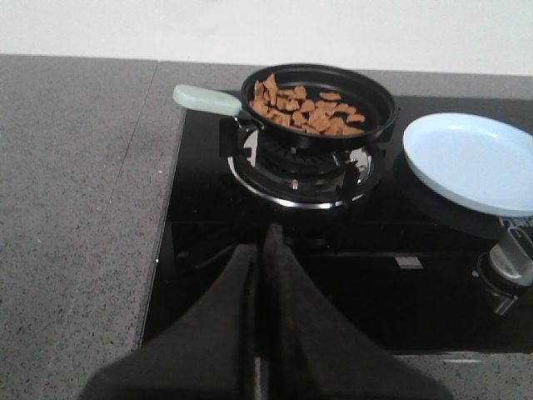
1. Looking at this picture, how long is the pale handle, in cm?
6.4 centimeters
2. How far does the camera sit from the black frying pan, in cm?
43.5 centimeters
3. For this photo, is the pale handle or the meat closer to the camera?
The pale handle
